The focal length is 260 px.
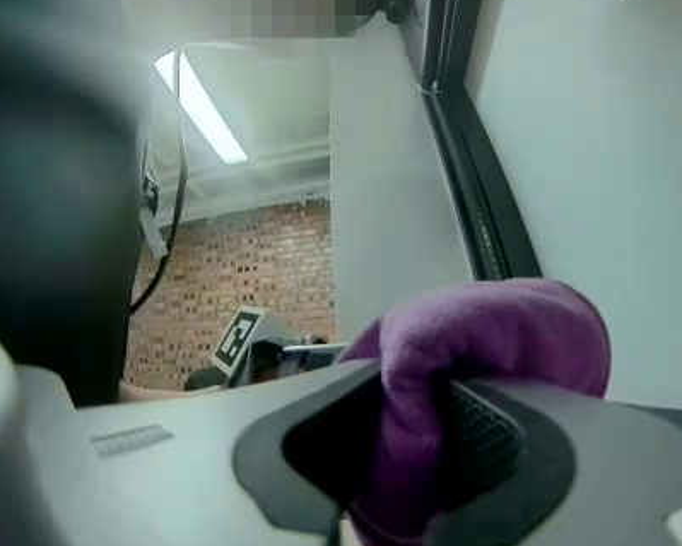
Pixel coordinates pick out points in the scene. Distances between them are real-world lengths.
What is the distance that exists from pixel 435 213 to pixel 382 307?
22.7cm

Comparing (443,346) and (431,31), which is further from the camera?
(431,31)

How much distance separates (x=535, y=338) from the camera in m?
0.079

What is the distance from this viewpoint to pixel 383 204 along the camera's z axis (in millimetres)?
547

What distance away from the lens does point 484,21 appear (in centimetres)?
31.3

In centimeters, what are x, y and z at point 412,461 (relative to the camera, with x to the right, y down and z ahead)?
(2.3, 7.1, 8.6)

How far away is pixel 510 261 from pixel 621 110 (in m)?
0.286

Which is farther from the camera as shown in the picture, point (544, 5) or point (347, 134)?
point (347, 134)

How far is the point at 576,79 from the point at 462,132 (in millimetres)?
300

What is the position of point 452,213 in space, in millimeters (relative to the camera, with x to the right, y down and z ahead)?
(232, -125, 499)

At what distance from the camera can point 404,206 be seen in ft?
1.751

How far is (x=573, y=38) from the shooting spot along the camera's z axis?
150mm

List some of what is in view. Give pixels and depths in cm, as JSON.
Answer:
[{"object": "cloth", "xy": [493, 339], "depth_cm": 8.2}]

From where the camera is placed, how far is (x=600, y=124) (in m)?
0.165

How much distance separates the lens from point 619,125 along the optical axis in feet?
0.463

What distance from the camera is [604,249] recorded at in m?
0.209

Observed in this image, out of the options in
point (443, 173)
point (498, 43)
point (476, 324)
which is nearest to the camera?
point (476, 324)

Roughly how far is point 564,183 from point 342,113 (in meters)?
0.608
